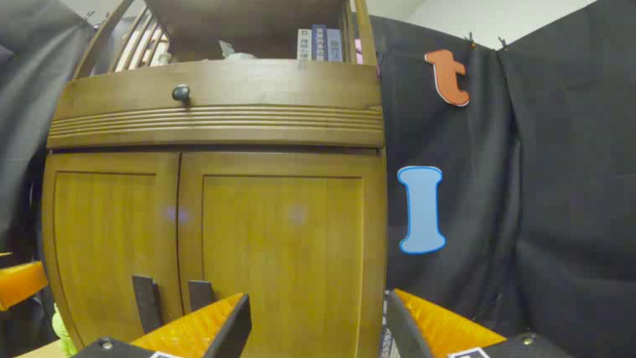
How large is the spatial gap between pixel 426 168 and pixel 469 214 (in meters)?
0.247

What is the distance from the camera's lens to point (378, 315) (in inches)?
12.98

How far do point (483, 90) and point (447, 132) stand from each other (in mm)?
316

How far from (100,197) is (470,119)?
107.9 cm

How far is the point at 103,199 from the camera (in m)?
0.302

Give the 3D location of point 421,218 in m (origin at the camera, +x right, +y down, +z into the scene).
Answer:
(0.322, 0.138, 0.787)

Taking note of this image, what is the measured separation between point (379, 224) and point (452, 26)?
1.776 metres

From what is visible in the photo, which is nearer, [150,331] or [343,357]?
[150,331]

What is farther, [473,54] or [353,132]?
[473,54]

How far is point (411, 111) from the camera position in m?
0.833

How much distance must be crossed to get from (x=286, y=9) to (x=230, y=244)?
2.442 ft

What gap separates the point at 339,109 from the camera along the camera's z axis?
36.0 cm

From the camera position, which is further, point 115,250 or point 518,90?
point 518,90

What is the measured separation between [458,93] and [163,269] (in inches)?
41.64

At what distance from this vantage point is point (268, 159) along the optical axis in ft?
1.122

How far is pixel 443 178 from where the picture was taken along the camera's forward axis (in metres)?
0.814

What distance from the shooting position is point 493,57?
94.0cm

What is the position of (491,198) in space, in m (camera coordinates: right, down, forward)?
(0.595, 0.071, 0.784)

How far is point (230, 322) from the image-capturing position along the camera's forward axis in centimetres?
10.9

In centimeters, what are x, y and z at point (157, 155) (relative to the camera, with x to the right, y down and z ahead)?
(-22.1, -3.8, 32.3)

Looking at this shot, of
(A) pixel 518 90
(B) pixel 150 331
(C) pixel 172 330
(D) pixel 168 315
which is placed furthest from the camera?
(A) pixel 518 90

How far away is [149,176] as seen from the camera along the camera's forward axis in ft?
1.045

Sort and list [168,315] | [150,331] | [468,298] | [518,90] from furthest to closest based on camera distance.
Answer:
[518,90]
[468,298]
[168,315]
[150,331]
